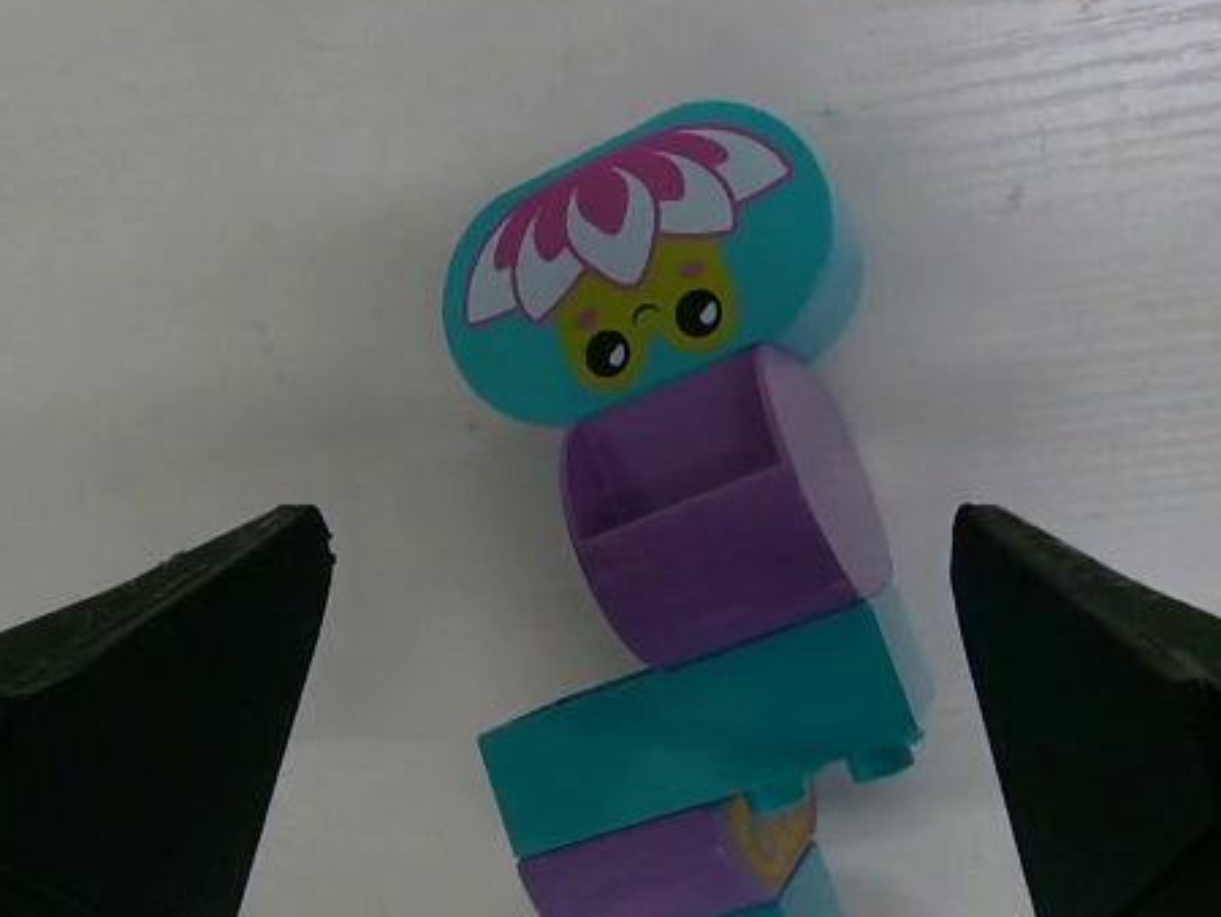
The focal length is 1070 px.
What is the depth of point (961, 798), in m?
0.200
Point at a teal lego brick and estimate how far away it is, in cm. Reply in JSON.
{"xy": [752, 720], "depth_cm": 14.6}
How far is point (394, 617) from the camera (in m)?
0.215
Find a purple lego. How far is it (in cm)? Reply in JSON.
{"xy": [714, 492], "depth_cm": 14.0}
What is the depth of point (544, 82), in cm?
18.5
